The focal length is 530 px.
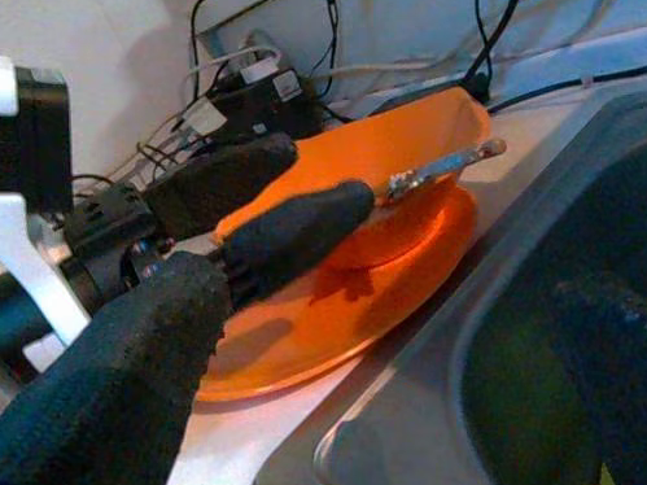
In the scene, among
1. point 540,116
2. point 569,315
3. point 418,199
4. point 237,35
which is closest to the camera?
point 569,315

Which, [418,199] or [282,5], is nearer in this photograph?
[418,199]

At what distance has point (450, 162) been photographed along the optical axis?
25.7 cm

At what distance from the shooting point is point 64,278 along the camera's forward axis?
0.179 m

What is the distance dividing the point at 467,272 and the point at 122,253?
0.604ft

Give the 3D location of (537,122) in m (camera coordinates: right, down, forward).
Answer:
(0.186, -0.104, 0.443)

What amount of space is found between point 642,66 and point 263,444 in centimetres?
42.9

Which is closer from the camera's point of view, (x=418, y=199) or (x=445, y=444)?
(x=445, y=444)

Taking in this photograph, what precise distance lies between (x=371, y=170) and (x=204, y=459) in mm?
227

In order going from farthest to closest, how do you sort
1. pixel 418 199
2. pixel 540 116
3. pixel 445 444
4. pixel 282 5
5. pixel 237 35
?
pixel 237 35
pixel 282 5
pixel 540 116
pixel 418 199
pixel 445 444

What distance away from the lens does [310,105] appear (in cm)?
72.4

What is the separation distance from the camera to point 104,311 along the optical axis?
7.8 centimetres

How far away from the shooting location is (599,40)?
1.478 ft

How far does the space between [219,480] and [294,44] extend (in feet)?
2.050

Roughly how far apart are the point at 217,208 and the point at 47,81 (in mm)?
93

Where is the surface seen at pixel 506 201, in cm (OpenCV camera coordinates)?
(12.5, -2.8, 34.9)

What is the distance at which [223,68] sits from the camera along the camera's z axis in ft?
2.586

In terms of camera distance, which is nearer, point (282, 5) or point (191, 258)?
point (191, 258)

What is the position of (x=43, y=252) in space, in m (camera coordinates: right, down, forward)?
(-0.091, 0.003, 0.174)

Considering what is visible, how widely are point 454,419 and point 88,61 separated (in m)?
0.743

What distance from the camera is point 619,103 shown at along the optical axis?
39.8 cm

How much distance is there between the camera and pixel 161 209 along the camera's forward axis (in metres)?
0.228

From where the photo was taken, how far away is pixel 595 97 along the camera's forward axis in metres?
0.433
